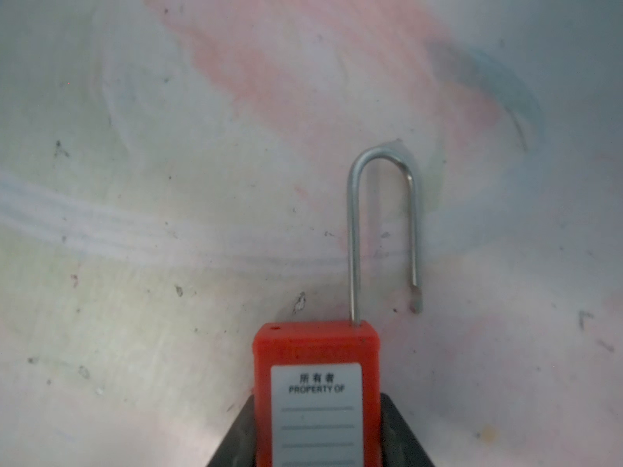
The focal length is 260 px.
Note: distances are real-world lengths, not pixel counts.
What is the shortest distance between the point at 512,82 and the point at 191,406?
0.566 ft

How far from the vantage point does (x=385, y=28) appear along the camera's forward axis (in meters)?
0.111

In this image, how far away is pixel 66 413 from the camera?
0.101 m

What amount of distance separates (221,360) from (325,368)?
0.156 feet

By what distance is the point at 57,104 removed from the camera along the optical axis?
0.114m

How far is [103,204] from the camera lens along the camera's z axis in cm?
10.9

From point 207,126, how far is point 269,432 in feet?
0.346

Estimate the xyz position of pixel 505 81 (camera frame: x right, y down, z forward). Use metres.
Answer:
(0.076, -0.055, 0.106)

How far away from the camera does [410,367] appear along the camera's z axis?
0.096m

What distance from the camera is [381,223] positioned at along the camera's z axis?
102mm

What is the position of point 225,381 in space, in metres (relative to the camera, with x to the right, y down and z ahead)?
(-0.033, 0.054, 0.099)

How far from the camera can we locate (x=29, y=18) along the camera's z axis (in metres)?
0.119

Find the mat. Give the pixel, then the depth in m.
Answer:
[115, 202], 0.109 m

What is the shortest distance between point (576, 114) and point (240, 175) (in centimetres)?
13.3

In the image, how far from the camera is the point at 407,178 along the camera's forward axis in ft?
0.341
